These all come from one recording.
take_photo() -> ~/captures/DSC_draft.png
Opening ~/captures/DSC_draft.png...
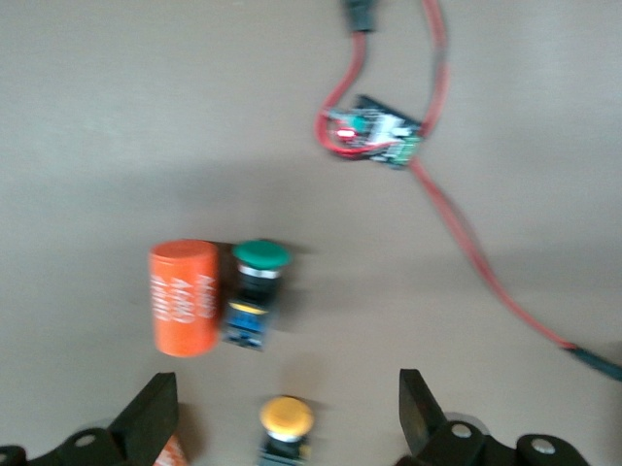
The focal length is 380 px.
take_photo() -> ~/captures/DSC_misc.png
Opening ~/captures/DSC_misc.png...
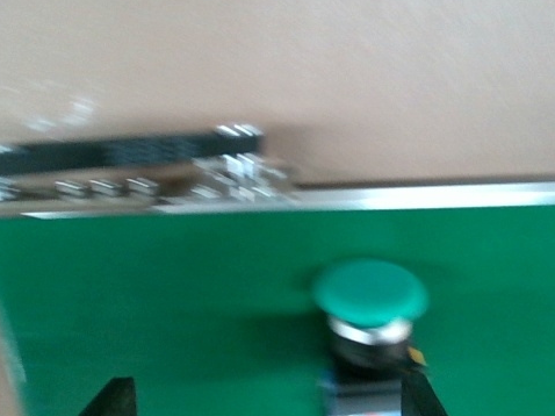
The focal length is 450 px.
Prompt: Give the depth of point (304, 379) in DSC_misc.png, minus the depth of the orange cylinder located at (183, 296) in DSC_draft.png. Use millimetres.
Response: -72

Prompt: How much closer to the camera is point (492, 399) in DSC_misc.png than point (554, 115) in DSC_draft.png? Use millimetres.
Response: 44

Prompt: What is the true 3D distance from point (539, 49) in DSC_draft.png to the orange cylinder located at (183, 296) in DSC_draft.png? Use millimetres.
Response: 290

